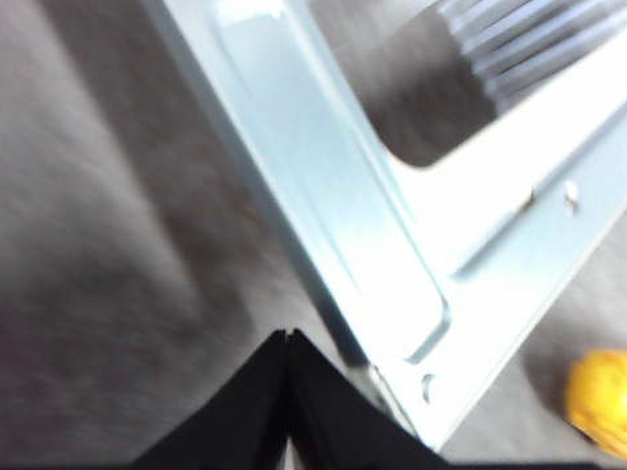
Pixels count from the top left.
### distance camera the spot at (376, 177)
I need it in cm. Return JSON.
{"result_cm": 10.9}

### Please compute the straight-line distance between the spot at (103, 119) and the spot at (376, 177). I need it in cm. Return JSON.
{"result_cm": 6.5}

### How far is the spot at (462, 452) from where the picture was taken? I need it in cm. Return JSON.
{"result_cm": 18.8}

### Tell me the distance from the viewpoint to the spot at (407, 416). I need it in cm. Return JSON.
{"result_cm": 10.4}

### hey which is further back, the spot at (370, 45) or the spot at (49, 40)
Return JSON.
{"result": "spot at (370, 45)"}

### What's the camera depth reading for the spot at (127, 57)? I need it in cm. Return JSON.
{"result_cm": 14.0}

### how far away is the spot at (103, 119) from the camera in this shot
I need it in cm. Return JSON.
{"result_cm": 13.3}

